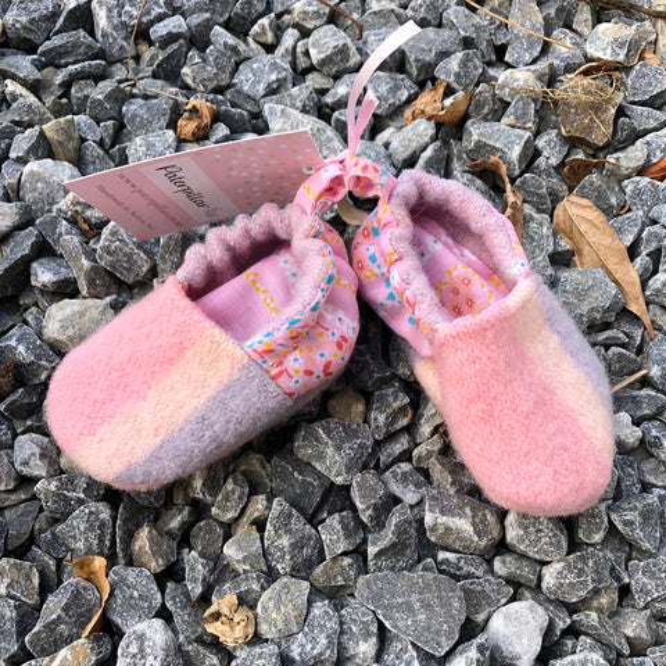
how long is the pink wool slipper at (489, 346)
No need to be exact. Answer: I'd say 11 centimetres.
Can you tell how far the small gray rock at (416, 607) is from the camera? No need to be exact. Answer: Approximately 32 centimetres.
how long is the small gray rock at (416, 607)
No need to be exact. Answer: Looks like 3 centimetres.
